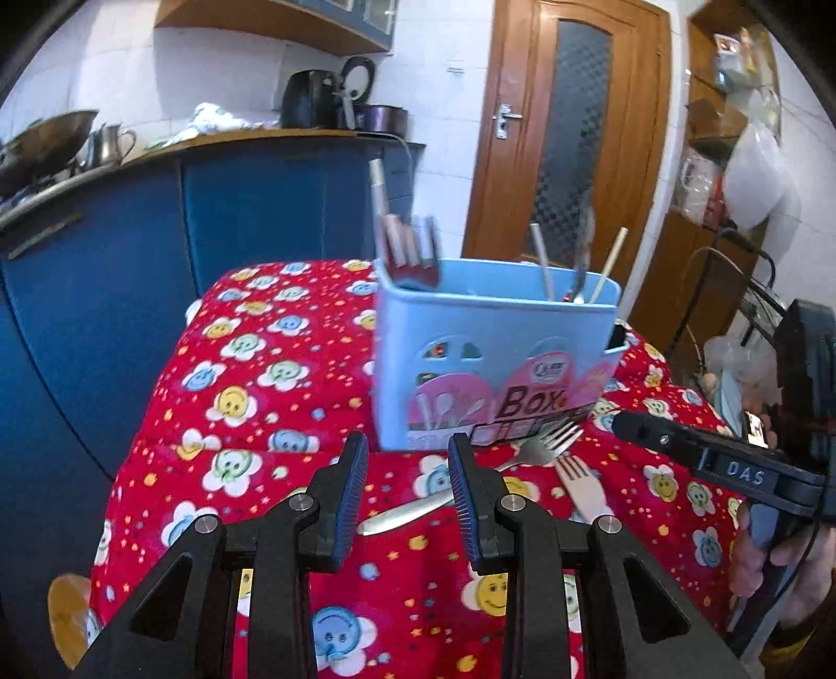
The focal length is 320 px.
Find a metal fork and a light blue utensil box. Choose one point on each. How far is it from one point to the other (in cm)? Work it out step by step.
Metal fork: pixel (543, 448), depth: about 21.4 cm
Light blue utensil box: pixel (497, 360), depth: about 17.4 cm
Offset across the image: about 8.1 cm
Depth offset = 21.4 - 17.4 = 4.0 cm
Straight-line distance = sqrt(offset across the image^2 + depth offset^2) = sqrt(8.1^2 + 4.0^2) = 9.0 cm
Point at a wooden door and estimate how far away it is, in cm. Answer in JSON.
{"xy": [569, 136], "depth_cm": 106.0}
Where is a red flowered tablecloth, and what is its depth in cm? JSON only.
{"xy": [251, 365], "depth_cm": 25.1}
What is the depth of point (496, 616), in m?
0.121
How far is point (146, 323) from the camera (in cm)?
45.2
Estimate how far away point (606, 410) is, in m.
0.274
